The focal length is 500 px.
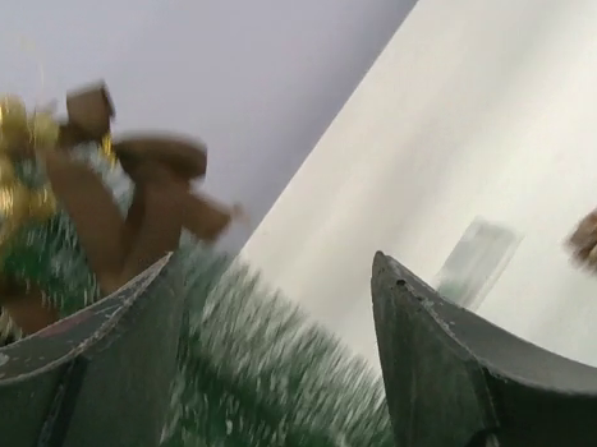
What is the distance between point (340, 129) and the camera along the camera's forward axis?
700 millimetres

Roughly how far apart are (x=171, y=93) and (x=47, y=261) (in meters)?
0.53

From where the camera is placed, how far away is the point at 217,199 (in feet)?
2.51

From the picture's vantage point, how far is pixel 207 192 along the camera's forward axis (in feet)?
2.47

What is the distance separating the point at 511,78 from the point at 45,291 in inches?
18.58

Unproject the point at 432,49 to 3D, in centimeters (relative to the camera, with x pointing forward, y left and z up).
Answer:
(63.6, -17.3, 22.5)

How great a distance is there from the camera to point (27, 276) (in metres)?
0.20

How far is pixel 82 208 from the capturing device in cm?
18.6

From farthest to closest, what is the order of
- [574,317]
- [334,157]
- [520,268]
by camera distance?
[334,157], [520,268], [574,317]

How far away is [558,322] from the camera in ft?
1.15

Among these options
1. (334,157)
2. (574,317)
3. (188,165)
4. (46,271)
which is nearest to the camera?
(46,271)

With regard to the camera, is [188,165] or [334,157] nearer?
[188,165]

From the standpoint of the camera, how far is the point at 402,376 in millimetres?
114

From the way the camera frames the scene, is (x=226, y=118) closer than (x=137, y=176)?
No

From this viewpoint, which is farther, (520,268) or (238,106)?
(238,106)

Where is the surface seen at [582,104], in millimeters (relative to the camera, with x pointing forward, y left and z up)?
(426, -244, 103)

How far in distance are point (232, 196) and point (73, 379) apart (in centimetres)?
70.8

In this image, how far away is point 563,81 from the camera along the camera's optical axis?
45.4 cm

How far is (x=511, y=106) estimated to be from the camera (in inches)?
19.05

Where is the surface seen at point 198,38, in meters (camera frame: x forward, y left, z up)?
(0.680, 0.139, 0.256)

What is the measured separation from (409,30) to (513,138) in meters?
0.31

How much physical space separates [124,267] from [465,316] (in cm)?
13.2

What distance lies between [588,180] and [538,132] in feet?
0.25
